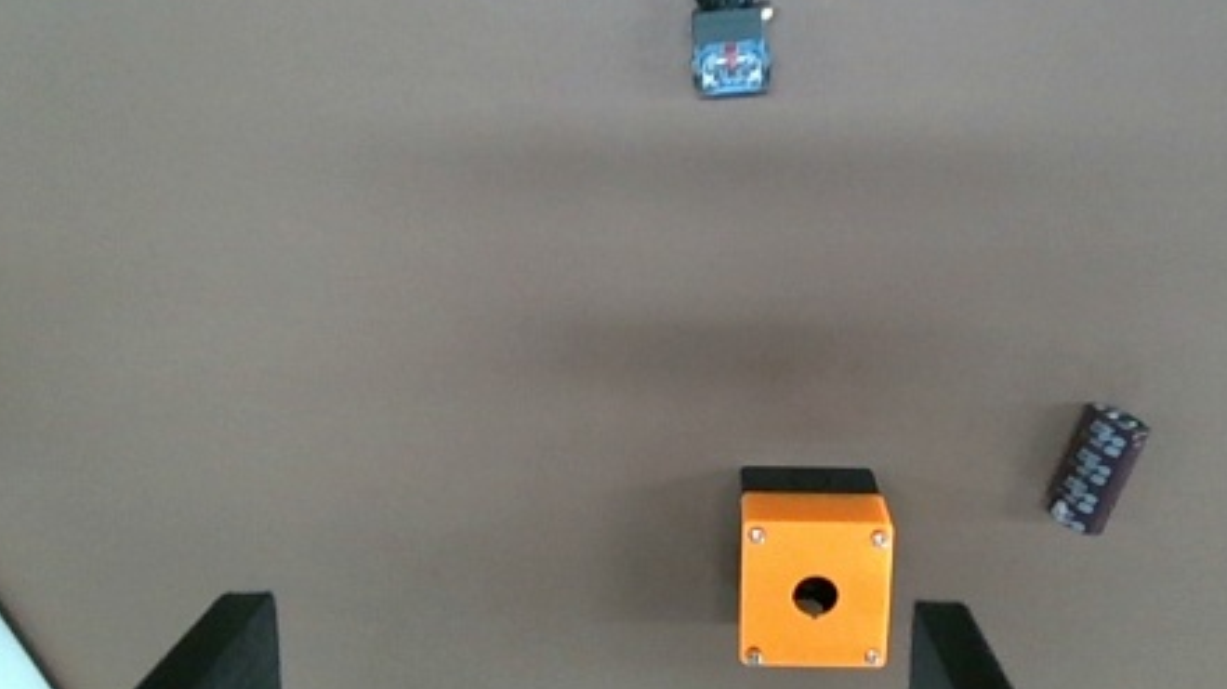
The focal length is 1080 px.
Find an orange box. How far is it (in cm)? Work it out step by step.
Pixel: (815, 581)
Endpoints: (814, 664), (818, 468)
Size in the image = sqrt((818 - 814)^2 + (664 - 468)^2) = 196 px
True size ≈ 9.5 cm
Depth = focal length * true size / size in the image = 1080 * 9.5 / 196 = 52.3 cm
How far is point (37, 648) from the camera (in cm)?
61.2
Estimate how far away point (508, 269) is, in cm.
55.3
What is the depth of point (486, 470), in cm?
57.9
